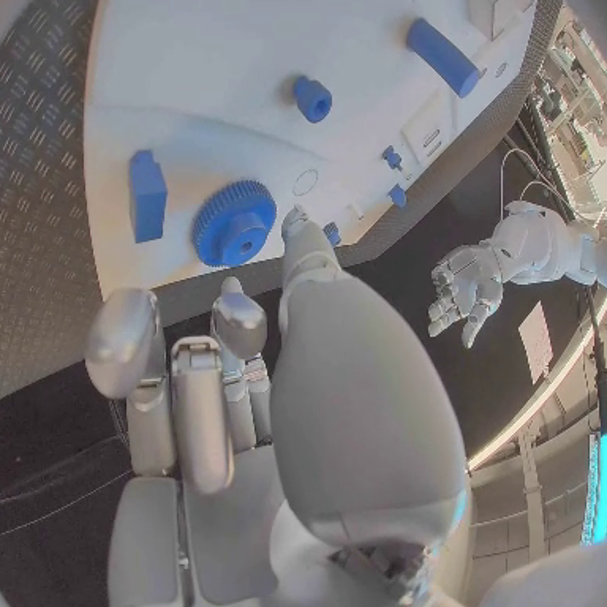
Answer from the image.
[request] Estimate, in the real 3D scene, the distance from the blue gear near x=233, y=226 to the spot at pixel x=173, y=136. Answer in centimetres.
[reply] Close to 5.6 centimeters.
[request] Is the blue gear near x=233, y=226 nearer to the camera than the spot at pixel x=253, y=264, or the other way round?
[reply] The blue gear near x=233, y=226 is closest.
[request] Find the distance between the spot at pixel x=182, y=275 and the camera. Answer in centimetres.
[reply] Somewhere near 15.3 centimeters.
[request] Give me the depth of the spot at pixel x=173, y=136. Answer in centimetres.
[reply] 6.9 centimeters, roughly.
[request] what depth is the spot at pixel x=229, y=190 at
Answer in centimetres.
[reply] Estimated at 11.3 centimeters.
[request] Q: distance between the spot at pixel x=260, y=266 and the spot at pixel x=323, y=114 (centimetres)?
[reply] Straight line: 17.8 centimeters.
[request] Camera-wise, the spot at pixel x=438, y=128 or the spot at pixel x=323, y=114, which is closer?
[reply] Closer: the spot at pixel x=323, y=114
